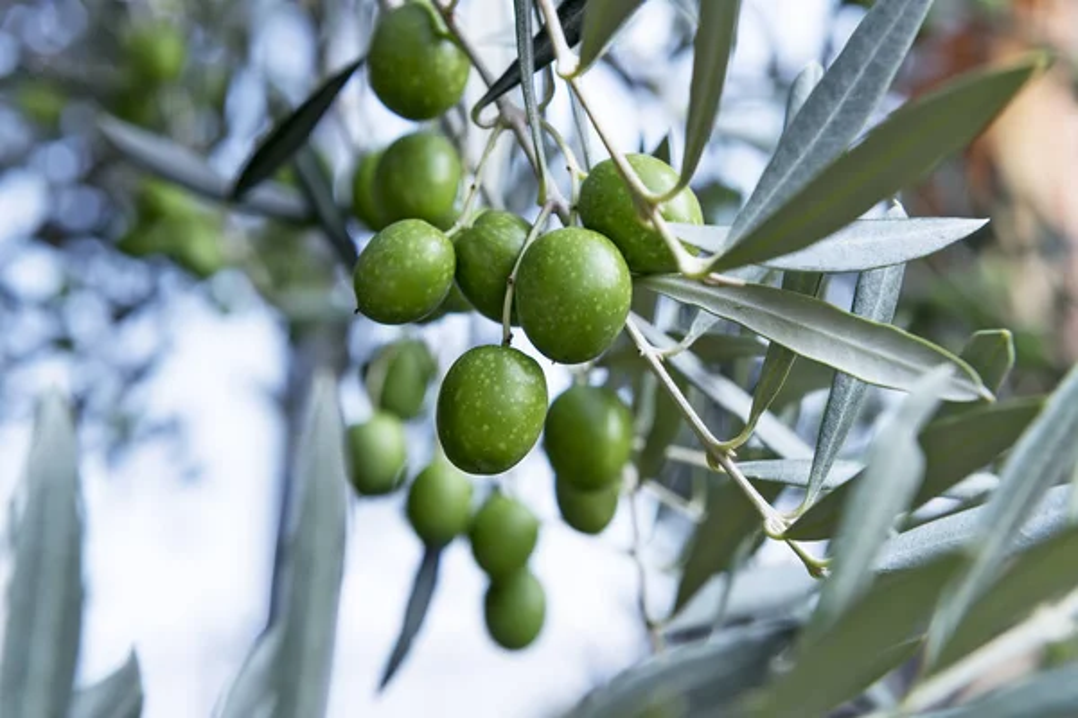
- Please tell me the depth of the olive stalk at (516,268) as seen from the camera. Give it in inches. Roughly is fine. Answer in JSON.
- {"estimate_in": 11}
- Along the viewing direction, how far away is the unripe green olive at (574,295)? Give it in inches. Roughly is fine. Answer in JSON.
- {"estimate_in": 10}
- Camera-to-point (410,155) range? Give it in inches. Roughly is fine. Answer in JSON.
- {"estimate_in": 13}
